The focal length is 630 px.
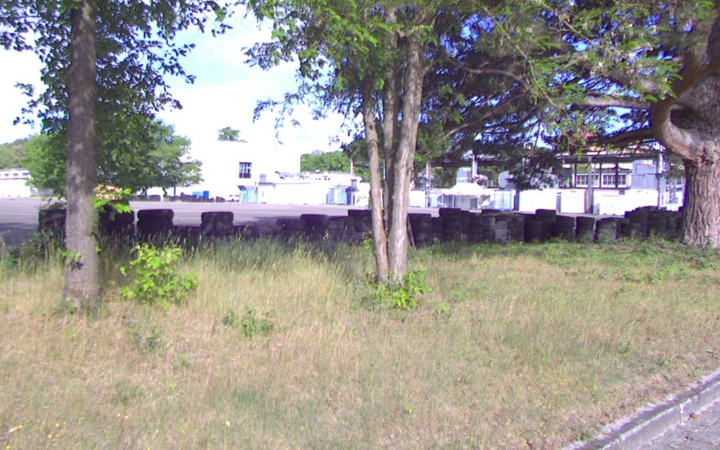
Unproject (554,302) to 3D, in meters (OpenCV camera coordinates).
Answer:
(2.03, 0.79, 7.08)

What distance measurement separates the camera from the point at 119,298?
5.85 meters

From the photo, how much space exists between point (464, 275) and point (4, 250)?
647cm

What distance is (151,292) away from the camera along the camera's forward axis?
19.2 ft

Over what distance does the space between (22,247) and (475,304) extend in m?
6.09

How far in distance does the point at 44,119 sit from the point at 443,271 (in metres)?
5.95

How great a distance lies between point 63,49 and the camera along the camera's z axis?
5.60 meters

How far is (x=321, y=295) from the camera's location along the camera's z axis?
7046mm

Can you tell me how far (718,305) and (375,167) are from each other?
13.8 ft

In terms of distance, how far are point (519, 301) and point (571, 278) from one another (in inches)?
80.3

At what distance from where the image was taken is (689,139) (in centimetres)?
1536

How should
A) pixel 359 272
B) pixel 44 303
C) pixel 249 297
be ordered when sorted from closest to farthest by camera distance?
pixel 44 303
pixel 249 297
pixel 359 272

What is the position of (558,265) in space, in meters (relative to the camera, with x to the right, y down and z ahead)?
(3.37, 0.66, 11.52)

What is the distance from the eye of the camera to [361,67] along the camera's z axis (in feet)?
22.4

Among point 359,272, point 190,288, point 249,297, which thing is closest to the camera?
point 190,288

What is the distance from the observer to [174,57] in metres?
6.88

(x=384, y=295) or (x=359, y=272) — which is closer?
(x=384, y=295)

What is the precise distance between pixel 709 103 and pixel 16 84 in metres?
14.9

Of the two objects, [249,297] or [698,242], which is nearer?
[249,297]

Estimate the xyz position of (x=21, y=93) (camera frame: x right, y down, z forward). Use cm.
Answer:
(-389, -146, 670)

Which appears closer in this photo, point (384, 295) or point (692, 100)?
point (384, 295)

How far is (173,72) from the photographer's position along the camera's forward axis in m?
6.94

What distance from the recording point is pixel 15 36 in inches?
213
